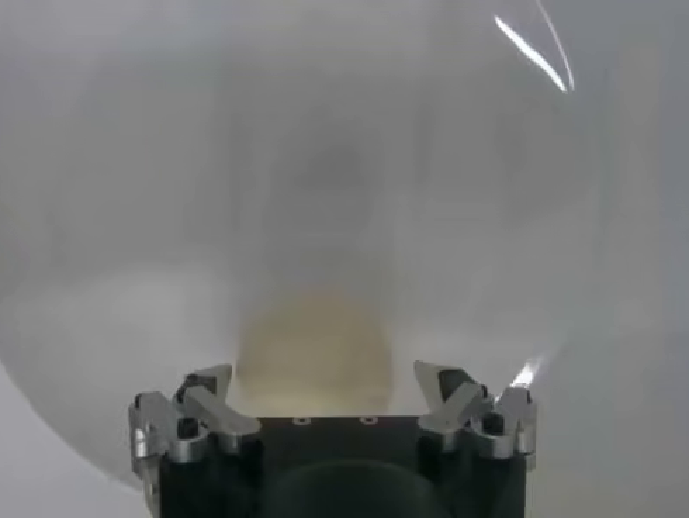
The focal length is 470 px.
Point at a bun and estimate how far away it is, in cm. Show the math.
Position in the image: (314, 349)
Edges: (238, 354), (391, 354)
Size in the image = 391 - 238 = 153 px
Real size ≈ 8.3 cm
Distance = focal length · real size / size in the image = 470 · 8.3 / 153 = 25.5 cm
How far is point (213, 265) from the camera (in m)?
0.231
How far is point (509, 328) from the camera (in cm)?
26.9
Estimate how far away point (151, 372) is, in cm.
23.0
